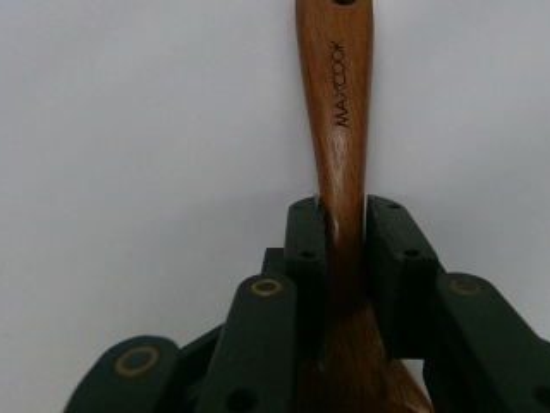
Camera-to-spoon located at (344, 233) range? From the lens, the spoon located at (344, 233) is about 3.5 inches away.
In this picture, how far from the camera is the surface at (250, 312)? The surface at (250, 312) is at a depth of 2.6 inches.
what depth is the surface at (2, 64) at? The surface at (2, 64) lies at roughly 4.9 inches from the camera.
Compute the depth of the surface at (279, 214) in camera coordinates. The distance between the lens and the surface at (279, 214) is 4.5 inches.
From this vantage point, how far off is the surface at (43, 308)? The surface at (43, 308) sits 4.6 inches from the camera.
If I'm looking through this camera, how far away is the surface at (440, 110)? From the viewpoint of this photo, the surface at (440, 110) is 4.5 inches away.
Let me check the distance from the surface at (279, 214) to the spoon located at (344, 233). A straight line from the surface at (279, 214) to the spoon located at (344, 233) would be 1.2 inches long.
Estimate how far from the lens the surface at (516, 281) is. The distance from the camera to the surface at (516, 281) is 4.2 inches.
